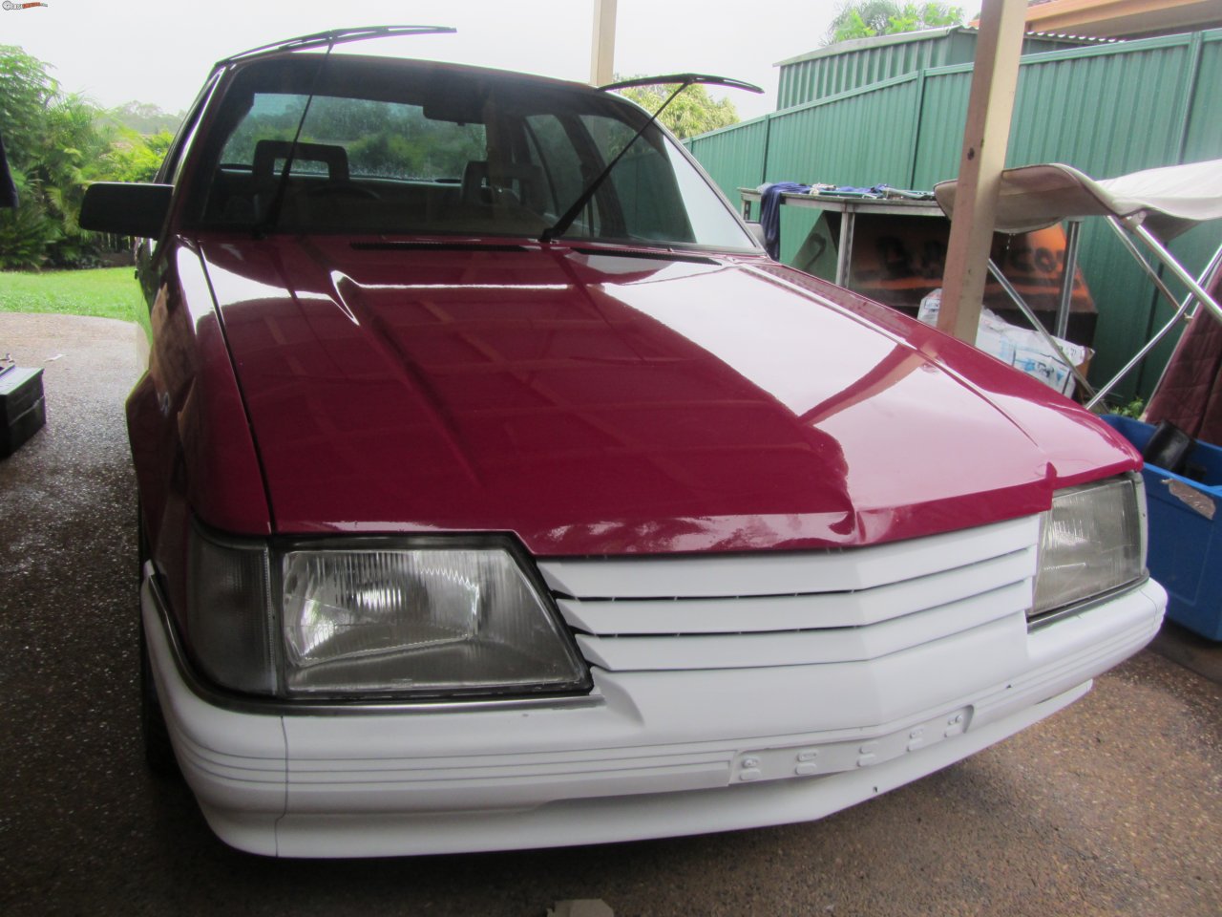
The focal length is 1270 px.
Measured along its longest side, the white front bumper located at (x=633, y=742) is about 155 centimeters.
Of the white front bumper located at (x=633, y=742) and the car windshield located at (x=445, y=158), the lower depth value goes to the white front bumper.
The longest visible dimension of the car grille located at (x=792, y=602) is 75 centimeters.
